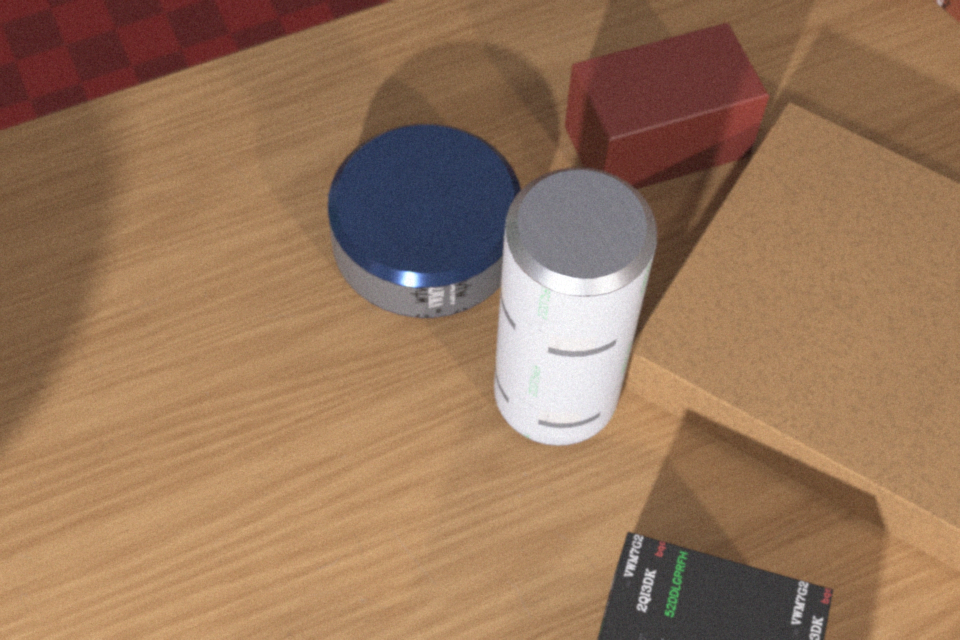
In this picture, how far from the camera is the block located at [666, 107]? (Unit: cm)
Somewhere near 63.5 centimeters.

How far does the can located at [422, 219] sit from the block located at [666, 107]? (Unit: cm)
Somewhere around 11.9 centimeters.

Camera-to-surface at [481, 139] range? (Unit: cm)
It's about 64.3 centimeters away.

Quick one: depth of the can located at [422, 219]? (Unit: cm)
Its depth is about 61.9 centimeters.

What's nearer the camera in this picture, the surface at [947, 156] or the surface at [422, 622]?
That's the surface at [422, 622].

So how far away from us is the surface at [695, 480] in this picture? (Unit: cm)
It's roughly 60.2 centimeters from the lens.

